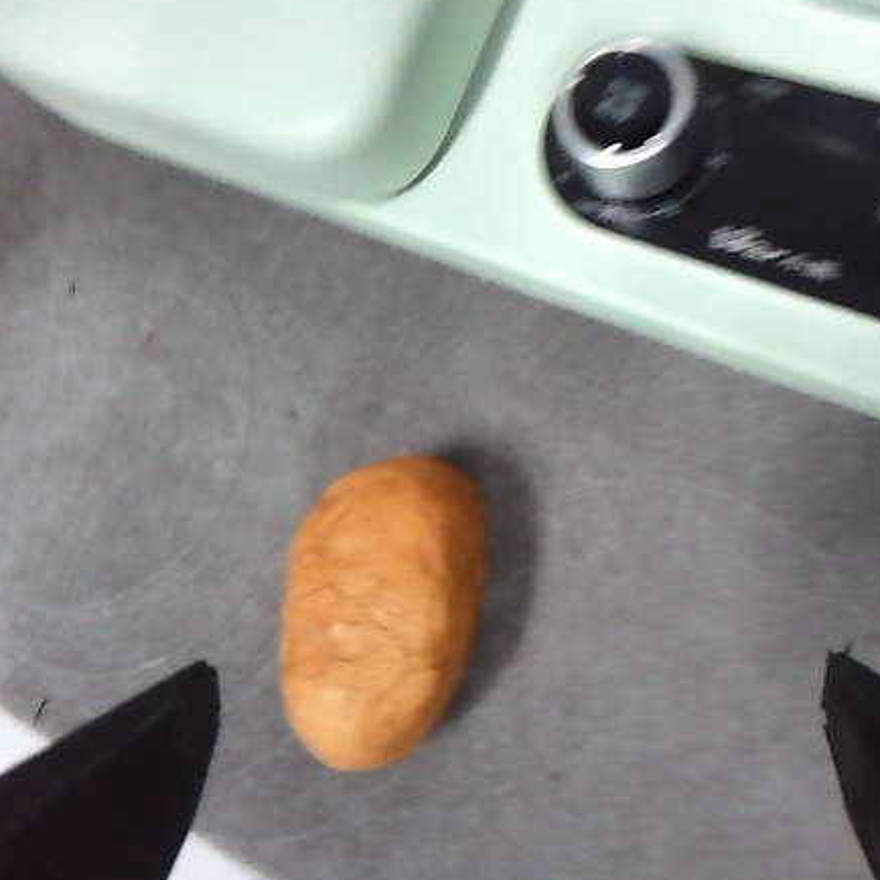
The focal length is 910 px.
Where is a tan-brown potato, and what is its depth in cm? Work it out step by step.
Location: (384, 613)
Edge pixels: (356, 768), (404, 458)
Apparent span = √((404 - 356)² + (768 - 458)²) = 314 px
True span ≈ 8.7 cm
Depth = focal length × true span / apparent span = 910 × 8.7 / 314 = 25.2 cm
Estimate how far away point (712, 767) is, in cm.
26.3
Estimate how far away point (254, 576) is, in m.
0.315
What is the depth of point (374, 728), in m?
0.249
